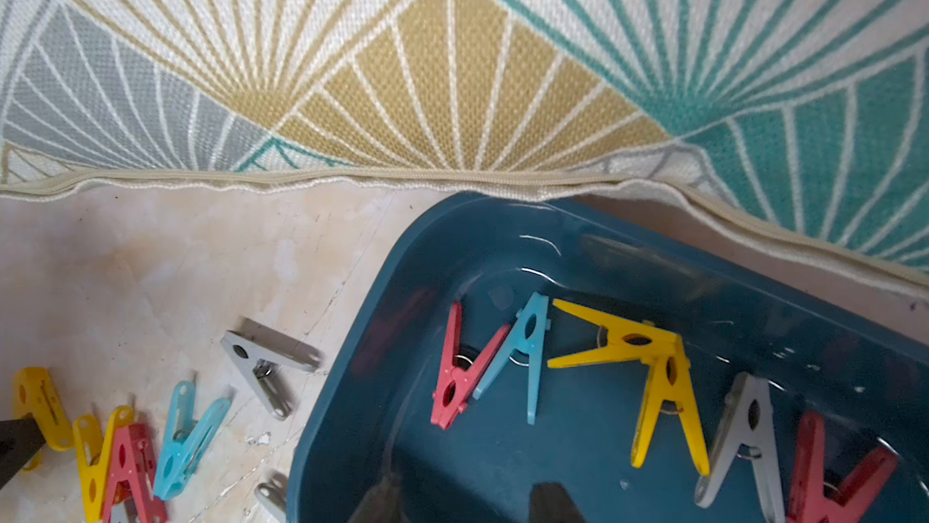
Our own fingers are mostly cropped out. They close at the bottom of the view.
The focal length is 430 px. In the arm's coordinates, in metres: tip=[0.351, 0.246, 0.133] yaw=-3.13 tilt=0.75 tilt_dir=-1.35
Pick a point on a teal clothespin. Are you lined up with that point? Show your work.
Teal clothespin: at (526, 338)
Going straight down, the gripper lands at: (509, 458)
Gap right in the image: about 0.011 m
Gap up in the image: about 0.051 m
Image right, in the arm's axes = (cos(yaw), sin(yaw)) = (cos(-3.13), sin(-3.13)) = (-1.000, -0.012)
Image up, in the arm's axes = (-sin(yaw), cos(yaw)) = (0.012, -1.000)
Move = gap right * image right + gap up * image up = 0.011 * (-1.000, -0.012) + 0.051 * (0.012, -1.000) = (-0.010, -0.051) m
Goal = tip + move = (0.351, 0.246) + (-0.010, -0.051) = (0.341, 0.195) m
Distance to move = sqrt((-0.010)^2 + (-0.051)^2) = 0.052 m
Lined up (within 0.02 m)? 0.052 >= 0.02, so no
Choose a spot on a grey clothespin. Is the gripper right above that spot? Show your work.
Grey clothespin: at (747, 427)
Going straight down, the gripper lands at: (509, 458)
Gap right in the image: about 0.101 m
Gap up in the image: about 0.015 m
Image right, in the arm's axes = (cos(yaw), sin(yaw)) = (cos(-3.13), sin(-3.13)) = (-1.000, -0.012)
Image up, in the arm's axes = (-sin(yaw), cos(yaw)) = (0.012, -1.000)
Move = gap right * image right + gap up * image up = 0.101 * (-1.000, -0.012) + 0.015 * (0.012, -1.000) = (-0.101, -0.016) m
Goal = tip + move = (0.351, 0.246) + (-0.101, -0.016) = (0.250, 0.230) m
Distance to move = sqrt((-0.101)^2 + (-0.016)^2) = 0.102 m
Lined up (within 0.02 m)? 0.102 >= 0.02, so no
